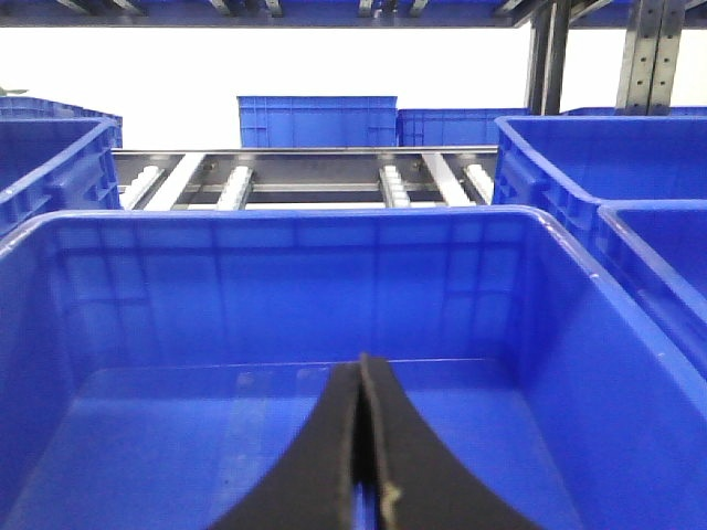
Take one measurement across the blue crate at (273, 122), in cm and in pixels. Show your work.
True span ≈ 33.8 cm
Edges: (240, 122), (394, 122)
Span in the image = 394 − 240 = 154 px
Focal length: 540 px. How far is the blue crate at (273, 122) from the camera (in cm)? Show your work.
Distance = focal length × true span / span in the image = 540 × 33.8 / 154 = 118.5 cm
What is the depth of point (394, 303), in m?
0.479
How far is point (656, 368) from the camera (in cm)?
28.6
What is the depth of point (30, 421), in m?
0.402
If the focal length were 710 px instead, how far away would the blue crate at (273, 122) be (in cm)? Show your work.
Distance = focal length × true span / span in the image = 710 × 33.8 / 154 = 155.8 cm
